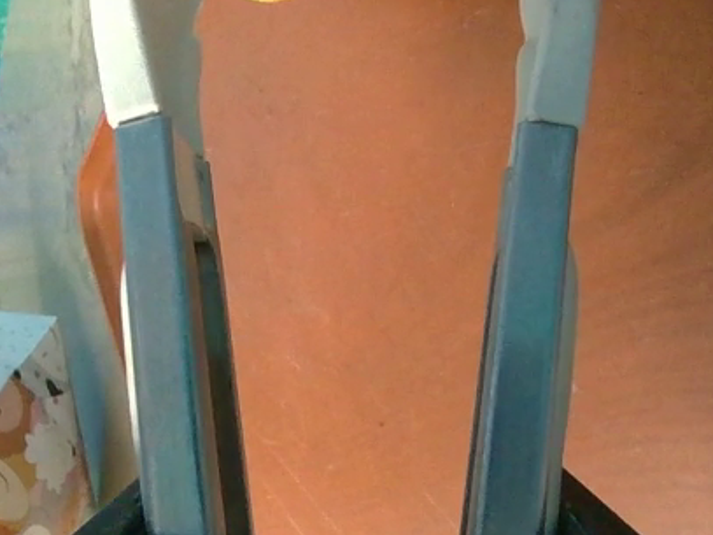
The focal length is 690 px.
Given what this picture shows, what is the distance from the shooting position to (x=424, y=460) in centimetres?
20.4

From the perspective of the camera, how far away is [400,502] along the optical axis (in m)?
0.22

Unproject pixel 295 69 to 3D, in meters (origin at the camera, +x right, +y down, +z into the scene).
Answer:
(-0.020, -0.063, 0.218)

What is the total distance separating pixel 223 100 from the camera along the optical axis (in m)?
0.26

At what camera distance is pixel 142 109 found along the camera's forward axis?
0.08 meters

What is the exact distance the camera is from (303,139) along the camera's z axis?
22.2 centimetres

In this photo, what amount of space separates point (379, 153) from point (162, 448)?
0.13 metres

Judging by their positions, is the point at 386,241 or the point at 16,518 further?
the point at 16,518

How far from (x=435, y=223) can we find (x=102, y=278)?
281mm

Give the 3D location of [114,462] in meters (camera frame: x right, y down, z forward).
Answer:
(-0.178, 0.143, 0.502)

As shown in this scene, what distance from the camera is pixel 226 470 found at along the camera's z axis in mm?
82

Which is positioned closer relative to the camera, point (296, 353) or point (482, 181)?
point (482, 181)

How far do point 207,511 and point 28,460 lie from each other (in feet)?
1.35

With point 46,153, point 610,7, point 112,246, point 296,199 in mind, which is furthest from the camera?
point 46,153

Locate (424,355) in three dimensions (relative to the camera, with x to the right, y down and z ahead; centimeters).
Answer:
(1.9, 2.5, 19.4)

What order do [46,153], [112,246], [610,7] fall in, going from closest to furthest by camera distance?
[610,7]
[112,246]
[46,153]

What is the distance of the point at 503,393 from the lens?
0.07 meters

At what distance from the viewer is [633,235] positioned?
0.14 metres

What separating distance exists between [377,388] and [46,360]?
1.101 feet

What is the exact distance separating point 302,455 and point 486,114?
6.16 inches

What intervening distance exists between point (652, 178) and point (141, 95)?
0.10 metres

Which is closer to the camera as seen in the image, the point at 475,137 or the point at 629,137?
the point at 629,137

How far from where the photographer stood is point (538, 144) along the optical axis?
0.257 feet
